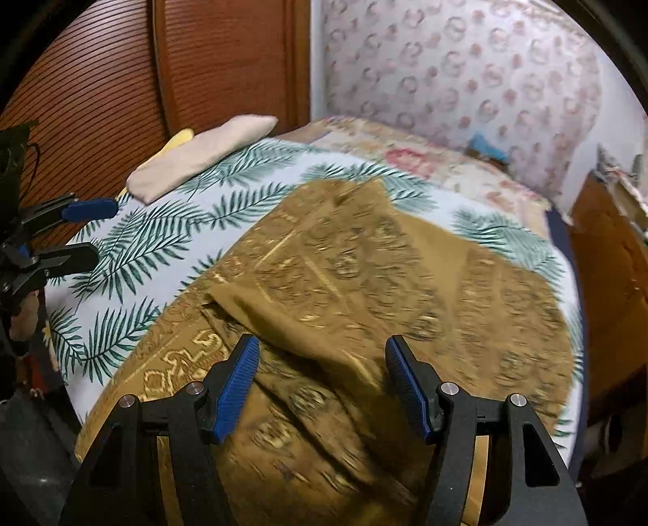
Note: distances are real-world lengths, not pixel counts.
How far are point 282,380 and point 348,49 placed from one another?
6.991 feet

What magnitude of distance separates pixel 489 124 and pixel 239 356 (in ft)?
6.265

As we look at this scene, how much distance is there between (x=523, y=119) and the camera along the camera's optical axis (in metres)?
1.108

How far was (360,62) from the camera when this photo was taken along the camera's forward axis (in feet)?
4.698

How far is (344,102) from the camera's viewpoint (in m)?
1.669

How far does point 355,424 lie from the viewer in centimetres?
9.8

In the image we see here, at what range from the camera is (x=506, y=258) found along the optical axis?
0.629 ft

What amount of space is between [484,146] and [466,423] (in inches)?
74.44

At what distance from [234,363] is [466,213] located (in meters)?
0.259

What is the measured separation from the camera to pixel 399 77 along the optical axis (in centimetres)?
138.6

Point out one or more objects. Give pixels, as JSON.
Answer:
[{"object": "slatted wooden door", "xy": [122, 81]}]

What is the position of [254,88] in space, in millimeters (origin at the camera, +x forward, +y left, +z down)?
(810, 290, -722)

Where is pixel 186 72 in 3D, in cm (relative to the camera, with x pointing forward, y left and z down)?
(53.5, 44.2, -61.6)

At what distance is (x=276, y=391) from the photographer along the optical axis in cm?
10.8

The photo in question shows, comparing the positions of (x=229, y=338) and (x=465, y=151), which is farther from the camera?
(x=465, y=151)

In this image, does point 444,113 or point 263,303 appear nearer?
point 263,303

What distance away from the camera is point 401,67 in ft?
4.372
